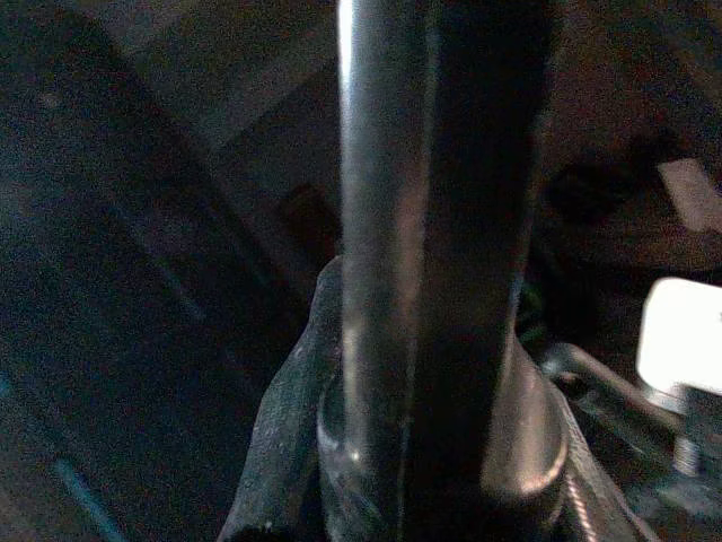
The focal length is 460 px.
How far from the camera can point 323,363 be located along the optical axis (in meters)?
0.066

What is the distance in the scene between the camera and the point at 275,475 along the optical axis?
0.190 feet

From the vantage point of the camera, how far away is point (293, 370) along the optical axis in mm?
67

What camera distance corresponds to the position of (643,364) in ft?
0.608

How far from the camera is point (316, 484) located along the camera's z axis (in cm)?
5.8

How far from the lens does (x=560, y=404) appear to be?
64 mm

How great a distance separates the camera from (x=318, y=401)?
0.061 meters

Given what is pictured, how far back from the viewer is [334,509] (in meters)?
0.057

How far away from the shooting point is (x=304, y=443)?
0.197 ft
